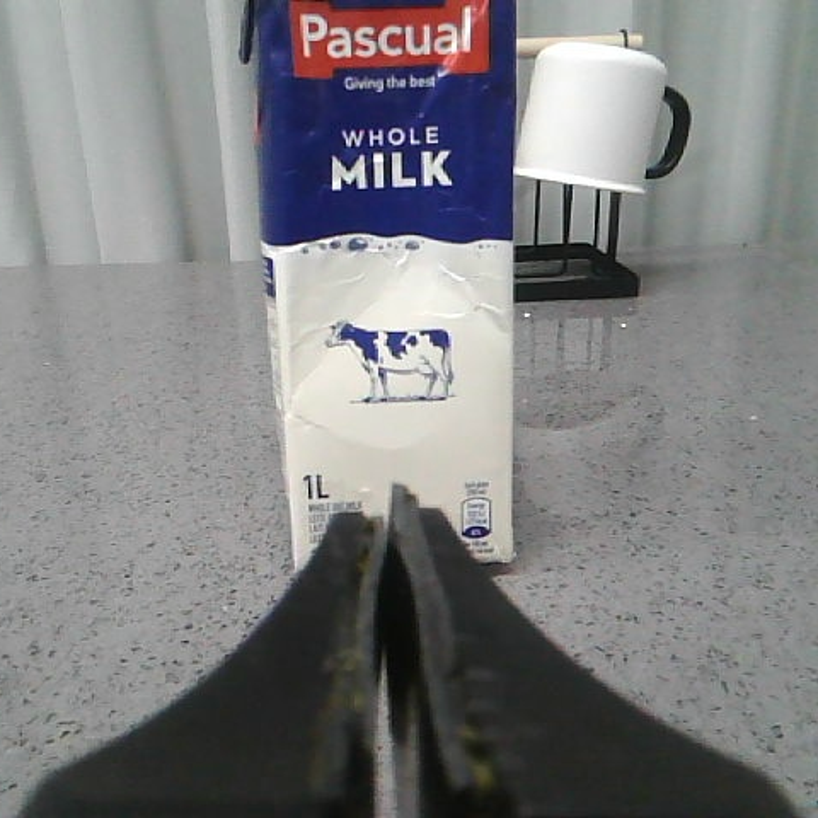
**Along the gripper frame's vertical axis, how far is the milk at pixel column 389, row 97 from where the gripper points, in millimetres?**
up 62 mm

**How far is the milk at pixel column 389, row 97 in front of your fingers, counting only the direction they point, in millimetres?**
about 153 mm

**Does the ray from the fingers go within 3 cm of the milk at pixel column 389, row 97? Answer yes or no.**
no

